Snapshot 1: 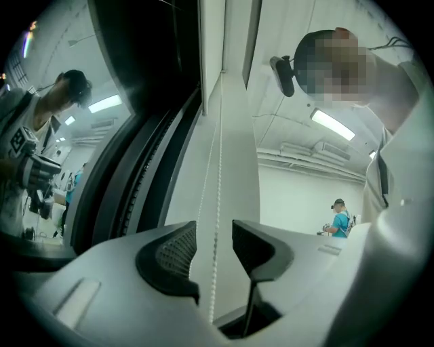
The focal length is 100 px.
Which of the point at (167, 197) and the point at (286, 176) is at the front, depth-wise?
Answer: The point at (167, 197) is in front.
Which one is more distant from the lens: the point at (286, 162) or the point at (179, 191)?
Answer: That's the point at (286, 162).
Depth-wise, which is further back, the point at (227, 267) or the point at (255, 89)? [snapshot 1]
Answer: The point at (255, 89), it's more distant.
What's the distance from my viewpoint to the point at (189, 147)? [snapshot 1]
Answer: It's roughly 31.6 centimetres from the lens.
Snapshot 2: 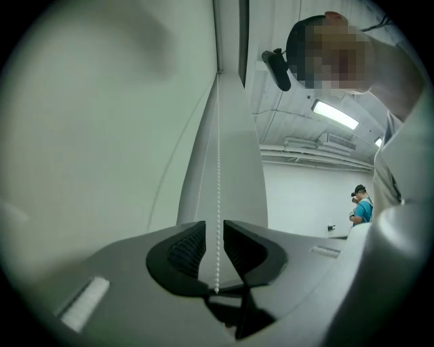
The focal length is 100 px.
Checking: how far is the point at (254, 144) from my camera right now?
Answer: Around 31.8 centimetres.
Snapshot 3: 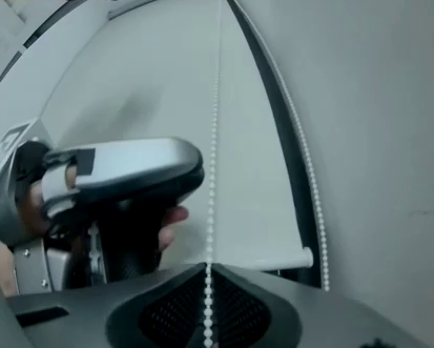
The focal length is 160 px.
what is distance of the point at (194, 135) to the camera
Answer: Around 24.0 centimetres.
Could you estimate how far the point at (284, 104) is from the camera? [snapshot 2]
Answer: Roughly 124.2 centimetres from the viewpoint.
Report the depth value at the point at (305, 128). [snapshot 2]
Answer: I'd estimate 151.6 centimetres.
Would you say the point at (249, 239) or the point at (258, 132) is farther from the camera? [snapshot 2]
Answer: The point at (258, 132), I'd say.
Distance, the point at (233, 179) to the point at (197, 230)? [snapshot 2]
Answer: Roughly 19.1 centimetres.
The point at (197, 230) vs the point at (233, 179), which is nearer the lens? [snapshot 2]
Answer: The point at (197, 230) is closest.
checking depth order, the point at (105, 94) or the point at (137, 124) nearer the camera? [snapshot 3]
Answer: The closer one is the point at (137, 124).
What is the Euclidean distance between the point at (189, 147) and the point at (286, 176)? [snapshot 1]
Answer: Roughly 257.8 centimetres.
